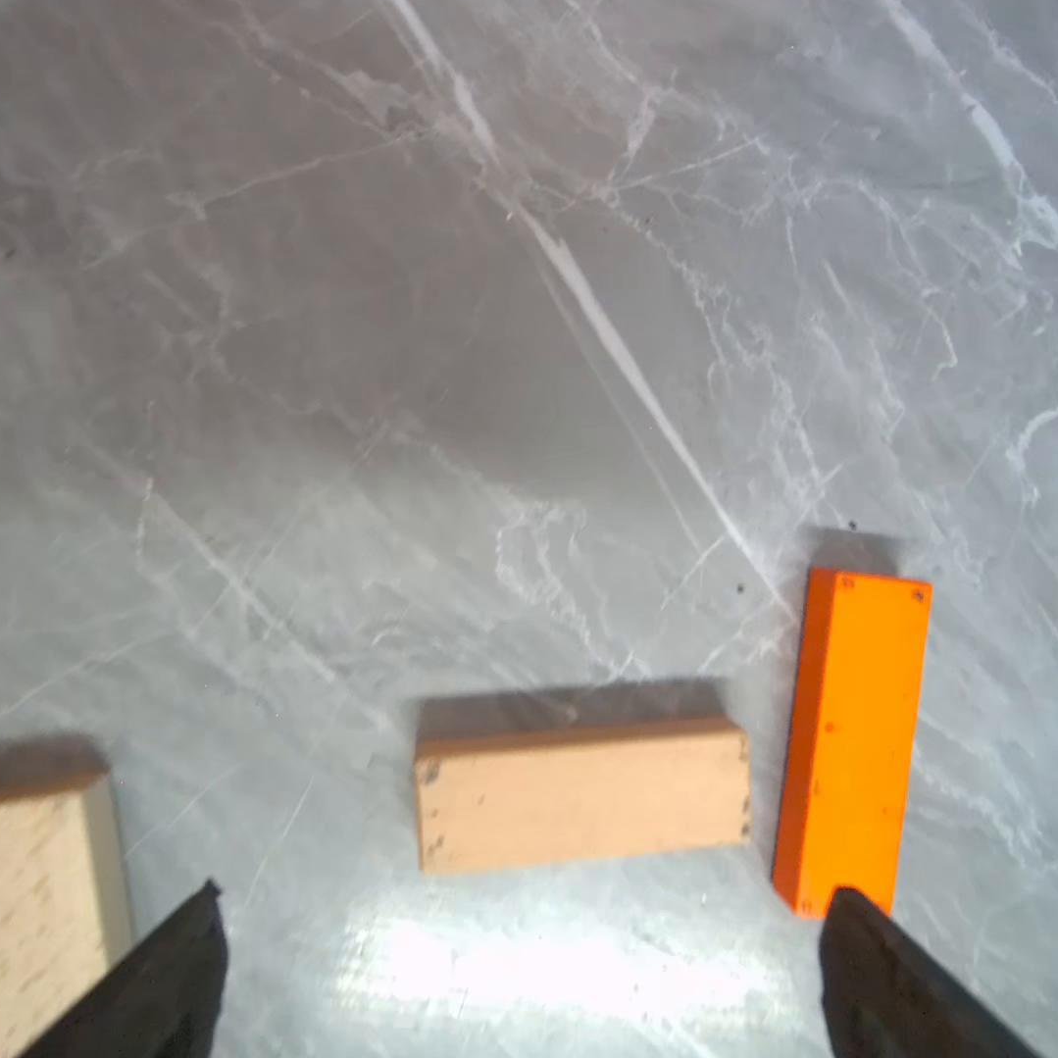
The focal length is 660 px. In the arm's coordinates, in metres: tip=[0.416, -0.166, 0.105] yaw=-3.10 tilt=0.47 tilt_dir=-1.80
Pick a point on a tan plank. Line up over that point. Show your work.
Tan plank: pixel (533, 798)
Spot straight below the gripper: (490, 759)
Error right in the image ≈ 0.012 m
Error up in the image ≈ -0.010 m
Image right, in the arm's axes = (cos(yaw), sin(yaw)) = (cos(-3.10), sin(-3.10)) = (-0.999, -0.042)
Image up, in the arm's axes = (-sin(yaw), cos(yaw)) = (0.042, -0.999)
Move = error right × image right + error up × image up = 0.012 × (-0.999, -0.042) + (-0.010) × (0.042, -0.999) = (-0.012, 0.009) m
Goal = tip + move = (0.416, -0.166) + (-0.012, 0.009) = (0.404, -0.157) m
Distance to move = √((-0.012)² + 0.009²) = 0.015 m
Already lined up (within 0.02 m)? 0.015 < 0.02, so yes
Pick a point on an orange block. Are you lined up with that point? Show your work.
Orange block: pixel (867, 615)
Spot straight below the gripper: (490, 759)
Error right in the image ≈ 0.102 m
Error up in the image ≈ 0.033 m
Image right, in the arm's axes = (cos(yaw), sin(yaw)) = (cos(-3.10), sin(-3.10)) = (-0.999, -0.042)
Image up, in the arm's axes = (-sin(yaw), cos(yaw)) = (0.042, -0.999)
Move = error right × image right + error up × image up = 0.102 × (-0.999, -0.042) + 0.033 × (0.042, -0.999) = (-0.101, -0.037) m
Goal = tip + move = (0.416, -0.166) + (-0.101, -0.037) = (0.315, -0.203) m
Distance to move = √((-0.101)² + (-0.037)²) = 0.108 m
Lined up (within 0.02 m)? 0.108 ≥ 0.02, so no
